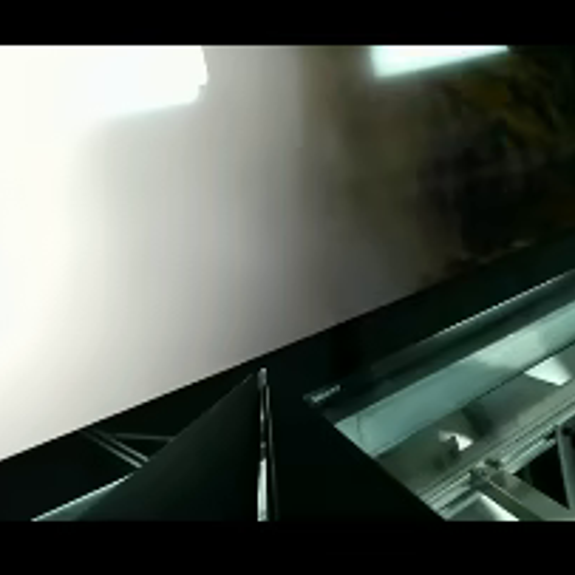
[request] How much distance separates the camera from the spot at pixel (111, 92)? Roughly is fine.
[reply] 41 cm
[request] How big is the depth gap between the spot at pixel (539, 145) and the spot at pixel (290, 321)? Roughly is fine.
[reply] 16 cm
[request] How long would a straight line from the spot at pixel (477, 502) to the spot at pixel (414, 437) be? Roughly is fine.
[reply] 8 cm
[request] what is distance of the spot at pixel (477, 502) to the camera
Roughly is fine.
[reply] 58 cm
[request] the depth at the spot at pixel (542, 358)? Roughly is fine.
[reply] 67 cm
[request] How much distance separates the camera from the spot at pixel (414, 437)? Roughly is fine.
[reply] 57 cm
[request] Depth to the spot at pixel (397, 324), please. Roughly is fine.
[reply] 58 cm
